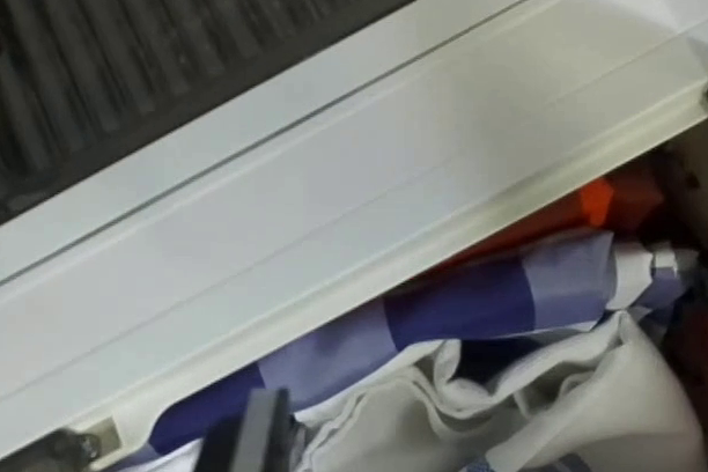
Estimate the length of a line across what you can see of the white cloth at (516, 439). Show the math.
Real size ≈ 14.5 cm
Opposite edges: (307, 448), (700, 433)
Size in pixels = √((700 − 307)² + (448 − 433)²) = 393 px
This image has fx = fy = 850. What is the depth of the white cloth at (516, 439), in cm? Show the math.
Distance from the camera = focal length × real size / size in pixels = 850 × 14.5 / 393 = 31.4 cm
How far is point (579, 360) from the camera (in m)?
0.28
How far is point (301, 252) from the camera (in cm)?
21.6
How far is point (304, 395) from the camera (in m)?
0.27
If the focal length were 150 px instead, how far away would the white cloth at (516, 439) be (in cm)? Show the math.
Distance from the camera = focal length × real size / size in pixels = 150 × 14.5 / 393 = 5.5 cm
